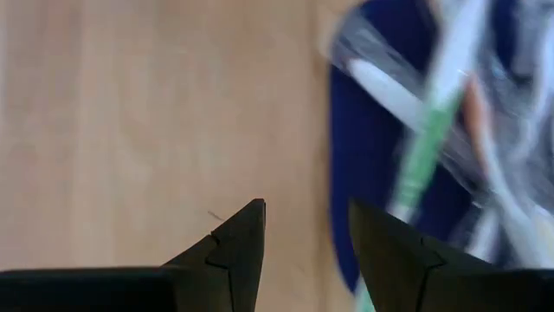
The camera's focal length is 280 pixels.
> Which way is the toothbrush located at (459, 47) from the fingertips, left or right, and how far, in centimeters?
From here, 7.8 centimeters to the right.
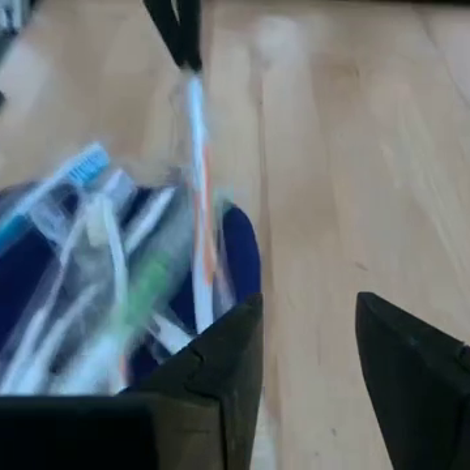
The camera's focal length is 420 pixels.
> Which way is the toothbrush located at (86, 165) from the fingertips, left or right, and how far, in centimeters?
From here, 12.2 centimeters to the left.
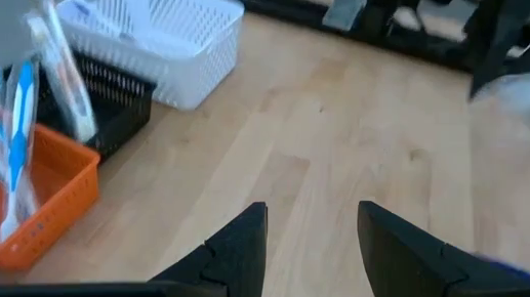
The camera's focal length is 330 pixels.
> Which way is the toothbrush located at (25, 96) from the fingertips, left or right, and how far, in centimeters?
From here, 24.9 centimeters to the left.
